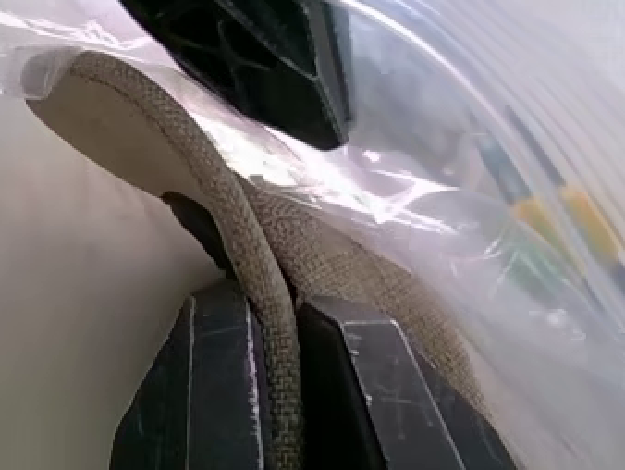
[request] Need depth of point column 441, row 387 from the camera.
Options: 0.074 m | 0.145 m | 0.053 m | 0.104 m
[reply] 0.074 m
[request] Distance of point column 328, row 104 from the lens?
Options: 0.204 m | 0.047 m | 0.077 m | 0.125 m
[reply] 0.125 m
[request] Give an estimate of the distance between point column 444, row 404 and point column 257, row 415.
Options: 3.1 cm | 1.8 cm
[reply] 1.8 cm
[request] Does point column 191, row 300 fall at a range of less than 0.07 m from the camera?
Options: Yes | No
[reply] No
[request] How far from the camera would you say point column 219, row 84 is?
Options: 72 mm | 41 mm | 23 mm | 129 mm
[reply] 129 mm
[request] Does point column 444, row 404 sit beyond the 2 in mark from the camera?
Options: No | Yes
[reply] Yes
